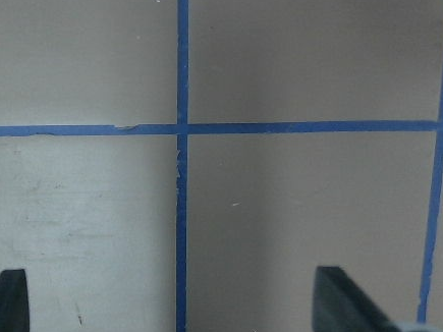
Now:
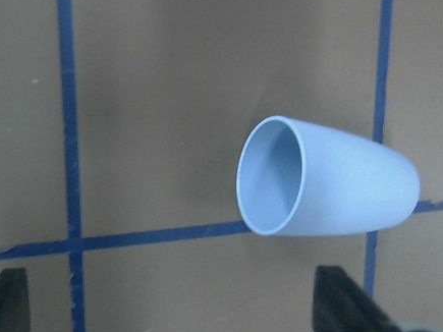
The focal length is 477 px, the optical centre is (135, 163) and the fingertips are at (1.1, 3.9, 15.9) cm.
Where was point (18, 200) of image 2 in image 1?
[142, 90]
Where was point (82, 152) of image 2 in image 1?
[191, 58]
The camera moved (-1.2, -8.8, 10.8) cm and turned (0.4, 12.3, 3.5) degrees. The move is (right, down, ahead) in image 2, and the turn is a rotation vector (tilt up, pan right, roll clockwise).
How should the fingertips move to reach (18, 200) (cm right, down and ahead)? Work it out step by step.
In image 1: (142, 90)
Lens distortion: small
Without the rotation = (142, 90) rotated by (-0.4, -12.3, -3.5) degrees = (34, 95)
Parallax in y = 95 - 200 = -105 px
Pixels from centre = 95 - 163 = -68 px
Depth = (focal length · move down - pixels from centre · move ahead) / parallax = (477 · (-8.8) - (-68) · 10.8) / (-105) = (-4197.6 - (-734.4)) / (-105) = -3463.2 / (-105) = 33.0 cm
Right of the camera = (x - centre x) · depth / focal length = (18 - 135) · 33.0 / 477 = -8.1 cm
Down from the camera = (y - centre y) · depth / focal length = (200 - 163) · 33.0 / 477 = 2.6 cm
Offset = (right, down, depth) - fingertips = (-8.1, 2.6, 33.0) - (1.1, 3.9, 15.9) = (-9.2, -1.3, 17.1) cm
Between the fingers? no
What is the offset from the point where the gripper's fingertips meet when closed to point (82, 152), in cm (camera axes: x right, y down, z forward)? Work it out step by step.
In image 1: (191, 58)
Lens distortion: small
Without the rotation = (191, 58) rotated by (-0.4, -12.3, -3.5) degrees = (82, 61)
Parallax in y = 61 - 152 = -91 px
Pixels from centre = 61 - 163 = -102 px
Depth = (focal length · move down - pixels from centre · move ahead) / parallax = (477 · (-8.8) - (-102) · 10.8) / (-91) = (-4197.6 - (-1101.6)) / (-91) = -3096 / (-91) = 34.0 cm
Right of the camera = (x - centre x) · depth / focal length = (82 - 135) · 34.0 / 477 = -3.8 cm
Down from the camera = (y - centre y) · depth / focal length = (152 - 163) · 34.0 / 477 = -0.8 cm
Offset = (right, down, depth) - fingertips = (-3.8, -0.8, 34.0) - (1.1, 3.9, 15.9) = (-4.9, -4.7, 18.1) cm
Between the fingers? no
